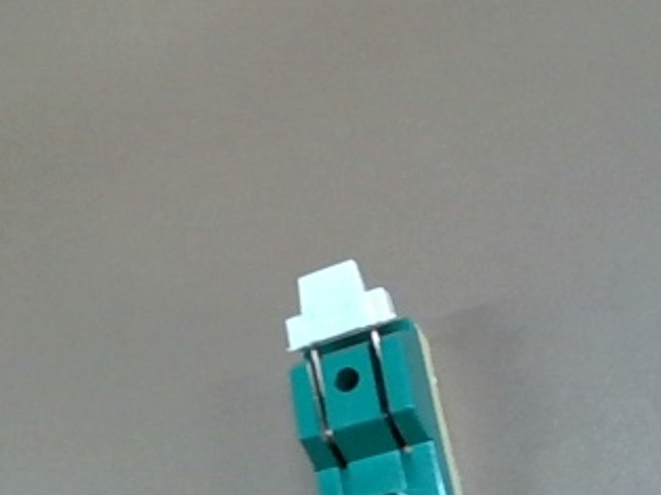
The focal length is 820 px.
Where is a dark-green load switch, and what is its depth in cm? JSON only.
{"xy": [364, 384], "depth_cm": 27.0}
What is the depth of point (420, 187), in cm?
35.3
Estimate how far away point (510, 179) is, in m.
0.339
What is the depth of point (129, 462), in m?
0.345
